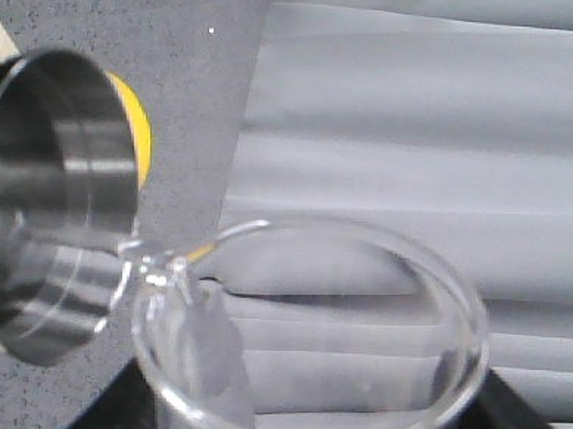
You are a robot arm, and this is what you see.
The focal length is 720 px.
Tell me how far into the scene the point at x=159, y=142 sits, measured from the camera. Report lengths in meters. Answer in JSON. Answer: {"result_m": 0.558}
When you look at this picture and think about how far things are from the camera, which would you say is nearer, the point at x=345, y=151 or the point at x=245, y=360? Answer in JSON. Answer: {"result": "point at x=245, y=360"}
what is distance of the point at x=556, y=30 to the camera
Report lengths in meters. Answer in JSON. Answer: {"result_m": 0.752}
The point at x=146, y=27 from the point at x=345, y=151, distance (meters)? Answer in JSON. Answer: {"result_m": 0.301}
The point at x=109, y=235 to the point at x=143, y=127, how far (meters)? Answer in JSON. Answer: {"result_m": 0.207}
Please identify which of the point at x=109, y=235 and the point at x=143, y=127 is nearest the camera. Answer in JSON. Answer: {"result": "point at x=109, y=235"}
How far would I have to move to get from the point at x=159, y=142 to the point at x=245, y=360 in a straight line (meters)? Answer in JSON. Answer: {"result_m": 0.451}
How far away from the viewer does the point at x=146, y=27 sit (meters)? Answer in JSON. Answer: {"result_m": 0.521}
